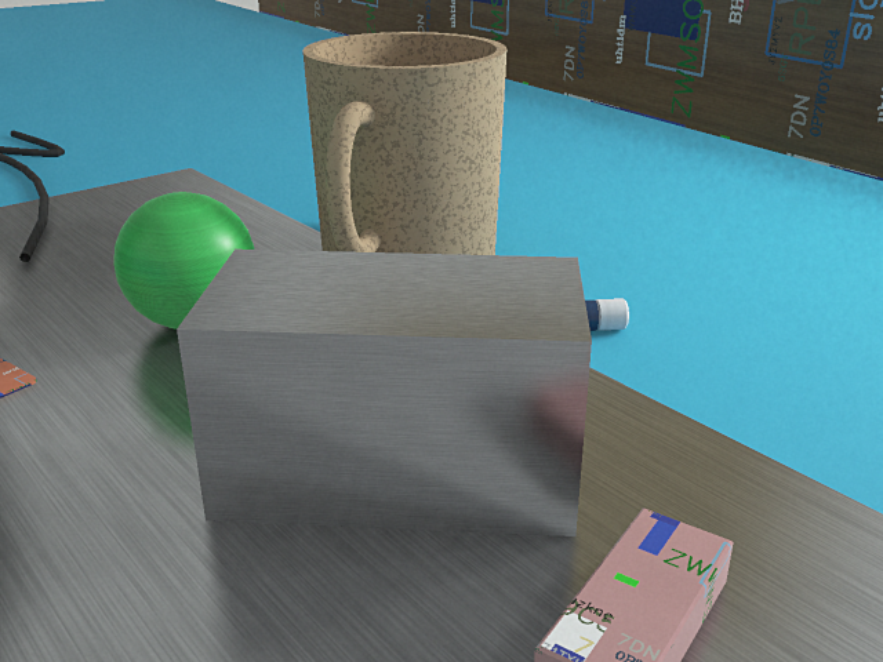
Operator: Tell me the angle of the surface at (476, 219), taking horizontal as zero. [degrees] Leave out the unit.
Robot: 88
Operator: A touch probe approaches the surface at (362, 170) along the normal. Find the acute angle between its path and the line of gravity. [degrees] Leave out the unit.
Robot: 88
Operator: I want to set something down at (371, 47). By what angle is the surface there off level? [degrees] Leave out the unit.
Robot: 89
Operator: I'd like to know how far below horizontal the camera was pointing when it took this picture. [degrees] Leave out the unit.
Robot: 27
